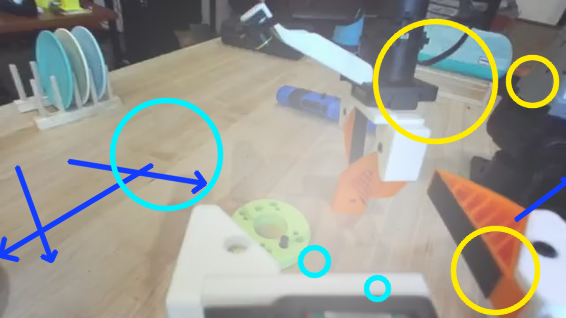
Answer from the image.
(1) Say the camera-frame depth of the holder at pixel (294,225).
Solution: About 35.2 cm
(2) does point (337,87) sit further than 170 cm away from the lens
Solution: Nope
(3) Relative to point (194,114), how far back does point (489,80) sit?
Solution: About 18.5 cm
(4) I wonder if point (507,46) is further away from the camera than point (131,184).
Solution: Yep
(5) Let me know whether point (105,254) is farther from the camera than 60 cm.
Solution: Nope
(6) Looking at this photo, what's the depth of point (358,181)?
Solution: About 37.6 cm
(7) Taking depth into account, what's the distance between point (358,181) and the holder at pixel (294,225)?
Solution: About 9.2 cm
